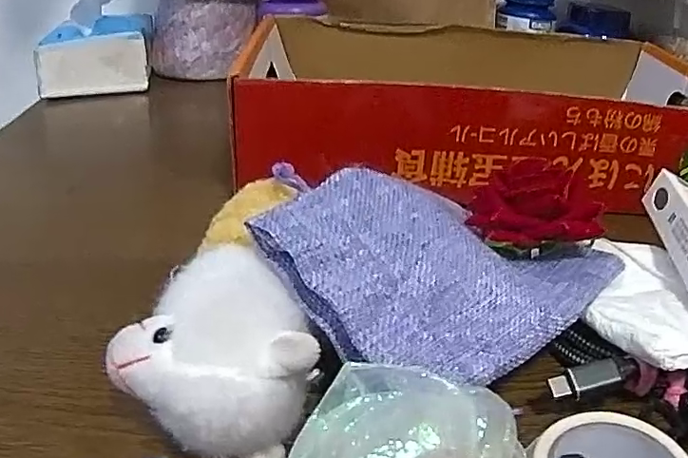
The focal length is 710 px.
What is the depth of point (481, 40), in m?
0.552
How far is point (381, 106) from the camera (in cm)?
35.6
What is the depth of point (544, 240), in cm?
27.6
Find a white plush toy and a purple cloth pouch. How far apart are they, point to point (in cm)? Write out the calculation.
White plush toy: pixel (219, 366), depth ≈ 19.5 cm
Purple cloth pouch: pixel (419, 285), depth ≈ 22.8 cm
Gap across the image ≈ 6.2 cm
Depth gap = 22.8 - 19.5 = 3.3 cm
Total distance = √(gap across the image² + depth gap²) = √(6.2² + 3.3²) = 7.0 cm
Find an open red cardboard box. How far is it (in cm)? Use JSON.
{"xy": [495, 143], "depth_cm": 36.8}
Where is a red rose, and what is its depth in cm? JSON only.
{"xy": [535, 219], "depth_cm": 27.4}
